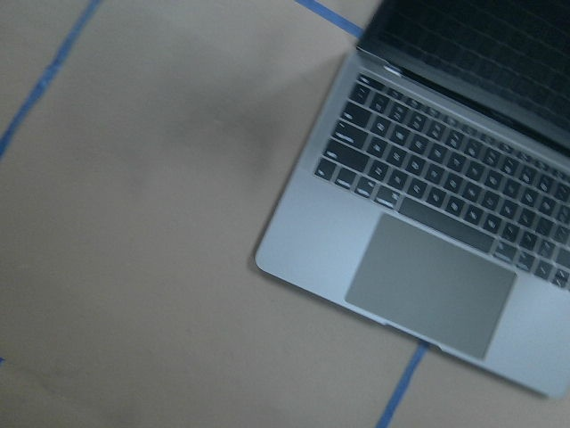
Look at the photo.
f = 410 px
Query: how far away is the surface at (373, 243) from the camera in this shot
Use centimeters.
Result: roughly 36.6 centimeters
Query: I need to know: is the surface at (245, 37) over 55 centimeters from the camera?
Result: nope
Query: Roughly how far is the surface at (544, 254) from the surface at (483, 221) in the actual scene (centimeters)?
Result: roughly 6.6 centimeters
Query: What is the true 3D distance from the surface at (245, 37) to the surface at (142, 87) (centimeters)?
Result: roughly 10.1 centimeters
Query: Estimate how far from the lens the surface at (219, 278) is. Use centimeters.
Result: roughly 35.5 centimeters
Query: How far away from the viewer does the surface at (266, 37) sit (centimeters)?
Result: roughly 37.1 centimeters
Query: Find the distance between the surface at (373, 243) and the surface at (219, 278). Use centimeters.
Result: roughly 13.8 centimeters
